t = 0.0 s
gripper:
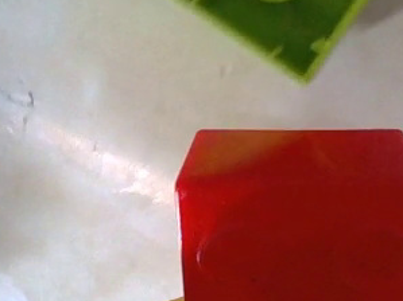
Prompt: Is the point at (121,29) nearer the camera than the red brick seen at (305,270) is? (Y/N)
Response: N

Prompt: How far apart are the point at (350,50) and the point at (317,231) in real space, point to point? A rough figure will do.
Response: 6 cm

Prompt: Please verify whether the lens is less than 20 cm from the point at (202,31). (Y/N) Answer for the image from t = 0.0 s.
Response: Y

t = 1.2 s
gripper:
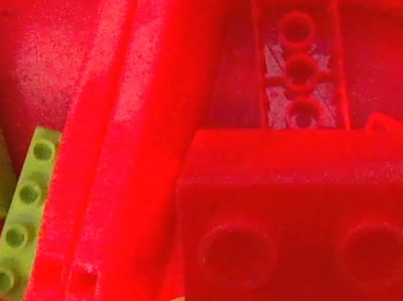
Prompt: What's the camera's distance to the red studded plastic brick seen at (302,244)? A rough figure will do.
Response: 6 cm

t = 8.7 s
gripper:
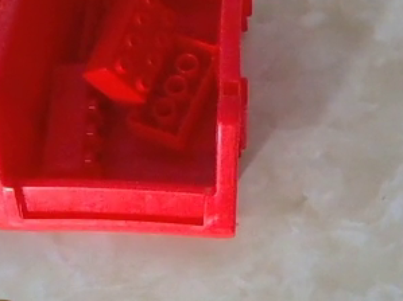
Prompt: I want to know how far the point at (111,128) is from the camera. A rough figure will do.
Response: 32 cm

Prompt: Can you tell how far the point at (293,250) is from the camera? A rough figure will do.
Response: 29 cm

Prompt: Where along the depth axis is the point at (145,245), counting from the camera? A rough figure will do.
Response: 30 cm

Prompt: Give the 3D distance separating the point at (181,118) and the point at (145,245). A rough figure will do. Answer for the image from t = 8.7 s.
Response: 7 cm

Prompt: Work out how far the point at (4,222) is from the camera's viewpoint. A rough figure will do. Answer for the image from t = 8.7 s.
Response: 28 cm

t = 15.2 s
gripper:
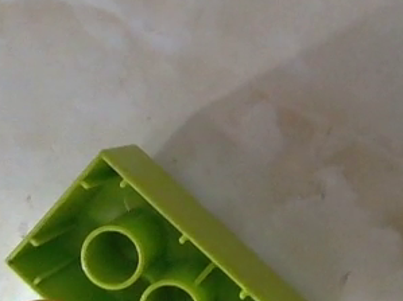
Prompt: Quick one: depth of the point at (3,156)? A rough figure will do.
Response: 14 cm

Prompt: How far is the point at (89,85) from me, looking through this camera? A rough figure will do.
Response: 13 cm

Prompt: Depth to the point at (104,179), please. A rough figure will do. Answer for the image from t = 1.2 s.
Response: 14 cm

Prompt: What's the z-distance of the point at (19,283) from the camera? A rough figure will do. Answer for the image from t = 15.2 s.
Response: 14 cm

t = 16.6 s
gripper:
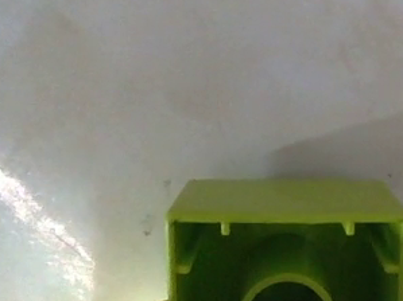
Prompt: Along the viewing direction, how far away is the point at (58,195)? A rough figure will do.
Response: 9 cm

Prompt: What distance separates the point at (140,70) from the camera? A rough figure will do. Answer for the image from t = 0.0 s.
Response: 12 cm

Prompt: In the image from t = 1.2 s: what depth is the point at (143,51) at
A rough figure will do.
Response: 14 cm

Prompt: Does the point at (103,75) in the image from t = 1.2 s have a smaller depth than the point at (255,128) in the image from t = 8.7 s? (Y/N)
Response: Y

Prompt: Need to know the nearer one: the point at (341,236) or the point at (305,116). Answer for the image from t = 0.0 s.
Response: the point at (341,236)

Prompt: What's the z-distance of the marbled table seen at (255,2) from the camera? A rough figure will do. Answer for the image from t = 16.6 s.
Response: 9 cm

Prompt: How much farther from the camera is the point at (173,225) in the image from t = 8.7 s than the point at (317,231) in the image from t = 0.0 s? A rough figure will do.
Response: 21 cm

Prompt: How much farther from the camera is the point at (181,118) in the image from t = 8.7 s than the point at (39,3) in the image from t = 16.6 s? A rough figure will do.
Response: 22 cm

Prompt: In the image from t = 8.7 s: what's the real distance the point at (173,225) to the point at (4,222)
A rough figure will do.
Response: 8 cm

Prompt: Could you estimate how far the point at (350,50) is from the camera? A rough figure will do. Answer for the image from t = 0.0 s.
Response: 11 cm

